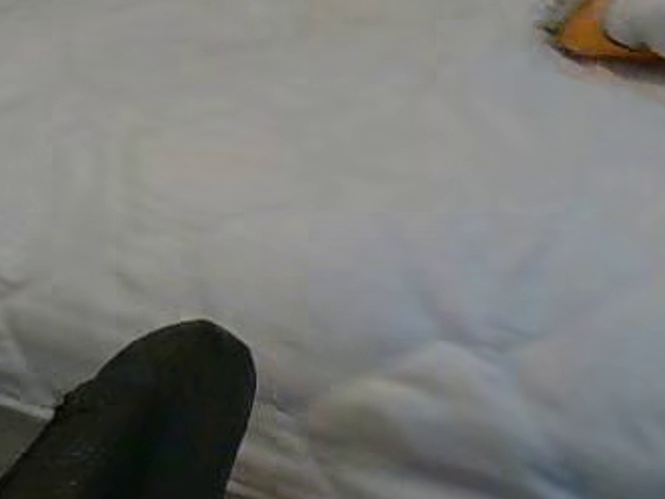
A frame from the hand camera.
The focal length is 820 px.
Operator: Farther one, the point at <355, 31> or the point at <607, 83>?
Robot: the point at <355, 31>
Operator: Depth estimate for the white mattress at <317, 169>, please. In cm, please.
Robot: 45 cm
Operator: Distance from the point at <437, 129> to the white mattress at <317, 169>? In cm, please.
Robot: 7 cm
